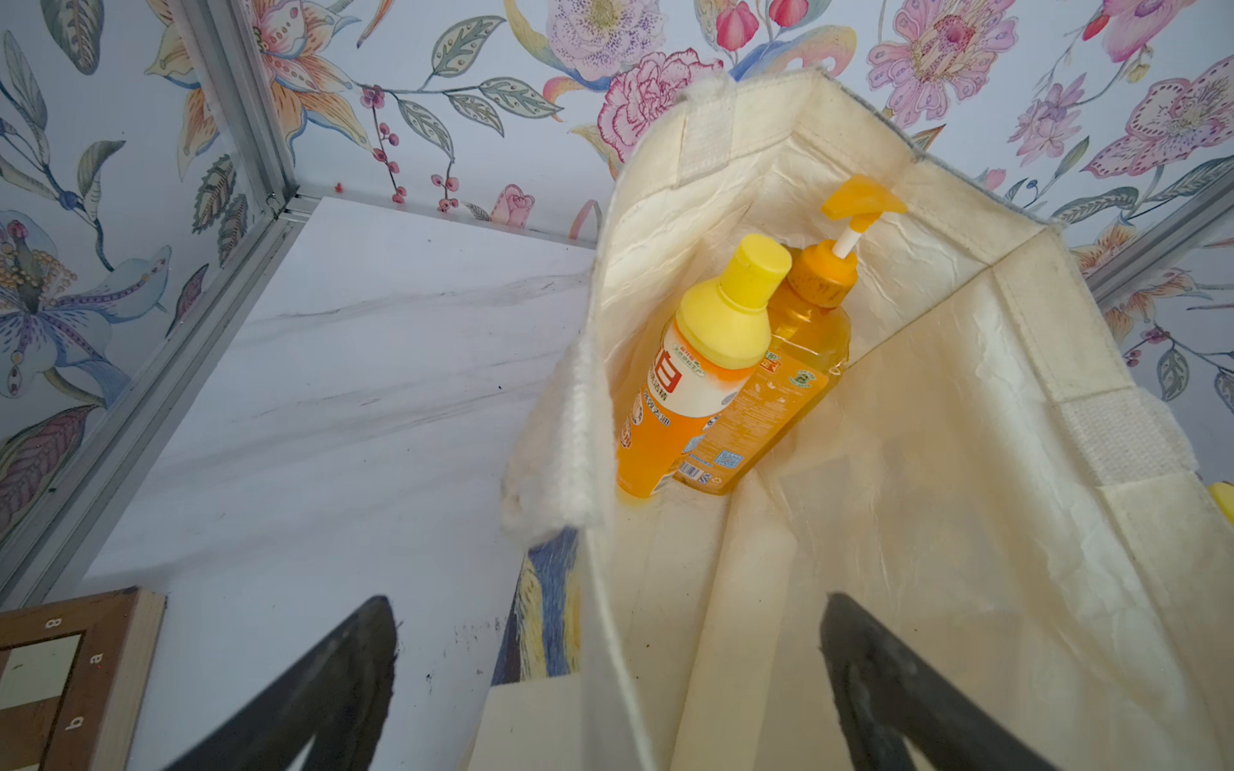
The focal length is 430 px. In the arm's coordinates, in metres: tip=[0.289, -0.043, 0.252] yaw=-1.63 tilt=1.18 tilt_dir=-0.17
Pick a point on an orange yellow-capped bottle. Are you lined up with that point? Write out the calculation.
Orange yellow-capped bottle: at (673, 399)
Spot straight below the gripper: (516, 715)
Error right in the picture ≈ 0.060 m
Error up in the picture ≈ 0.133 m
Picture right, in the arm's axes = (cos(yaw), sin(yaw)) = (cos(-1.63), sin(-1.63)) = (-0.059, -0.998)
Picture up, in the arm's axes = (-sin(yaw), cos(yaw)) = (0.998, -0.059)
Move = error right × picture right + error up × picture up = 0.060 × (-0.059, -0.998) + 0.133 × (0.998, -0.059) = (0.129, -0.068) m
Target = tip + move = (0.289, -0.043) + (0.129, -0.068) = (0.418, -0.111) m
Distance to move = √(0.129² + (-0.068)²) = 0.146 m
Lined up (within 0.02 m)? 0.146 ≥ 0.02, so no
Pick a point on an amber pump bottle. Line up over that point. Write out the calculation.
Amber pump bottle: at (795, 361)
Spot straight below the gripper: (516, 715)
Error right in the picture ≈ 0.131 m
Error up in the picture ≈ 0.154 m
Picture right, in the arm's axes = (cos(yaw), sin(yaw)) = (cos(-1.63), sin(-1.63)) = (-0.059, -0.998)
Picture up, in the arm's axes = (-sin(yaw), cos(yaw)) = (0.998, -0.059)
Move = error right × picture right + error up × picture up = 0.131 × (-0.059, -0.998) + 0.154 × (0.998, -0.059) = (0.146, -0.140) m
Target = tip + move = (0.289, -0.043) + (0.146, -0.140) = (0.435, -0.183) m
Distance to move = √(0.146² + (-0.140)²) = 0.202 m
Lined up before the move (within 0.02 m)? 0.202 ≥ 0.02, so no
